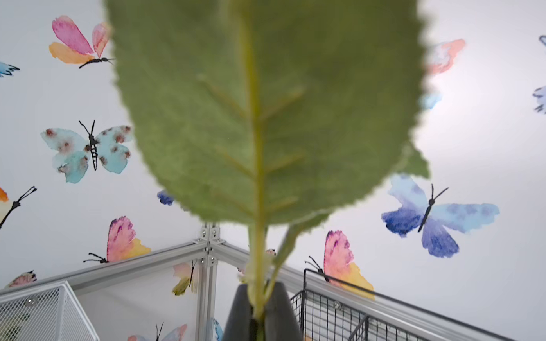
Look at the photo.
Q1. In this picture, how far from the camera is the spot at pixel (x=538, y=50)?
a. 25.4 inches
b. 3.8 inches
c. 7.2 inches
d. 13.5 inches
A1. d

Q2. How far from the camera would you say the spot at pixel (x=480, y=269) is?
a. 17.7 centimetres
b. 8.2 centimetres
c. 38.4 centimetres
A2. c

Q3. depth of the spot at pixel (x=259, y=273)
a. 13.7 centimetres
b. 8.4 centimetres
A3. b

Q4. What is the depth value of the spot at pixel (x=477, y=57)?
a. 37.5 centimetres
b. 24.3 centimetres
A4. a

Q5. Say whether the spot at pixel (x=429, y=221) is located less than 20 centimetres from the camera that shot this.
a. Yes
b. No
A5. b

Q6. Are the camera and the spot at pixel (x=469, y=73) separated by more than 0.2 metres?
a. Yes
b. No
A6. a

